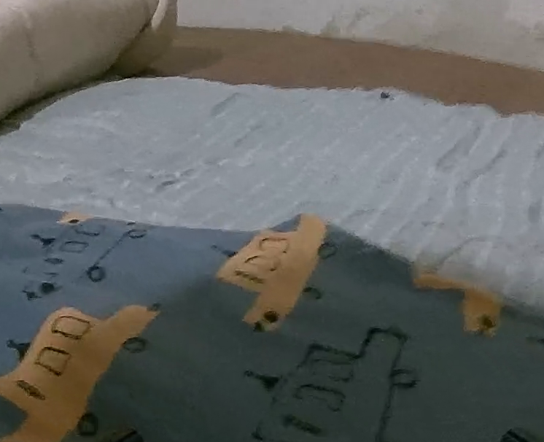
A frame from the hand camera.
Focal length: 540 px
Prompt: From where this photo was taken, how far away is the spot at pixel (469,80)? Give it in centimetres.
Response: Approximately 96.8 cm.

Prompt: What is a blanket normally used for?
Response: A blanket is normally used to keep someone warm, often while they sleep.

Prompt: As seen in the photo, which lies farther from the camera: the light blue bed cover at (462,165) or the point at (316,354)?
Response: The light blue bed cover.

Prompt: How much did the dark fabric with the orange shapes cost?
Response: Can't tell from the photo.

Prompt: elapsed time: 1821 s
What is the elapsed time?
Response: The elapsed time is 1821 seconds.

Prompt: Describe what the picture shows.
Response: A dark blue-grey fabric printed with orange and outlined vehicle-like shapes lies in front of a wrinkled pale cloth, with a brown surface, a rolled or bunched beige item and a light wall behind.

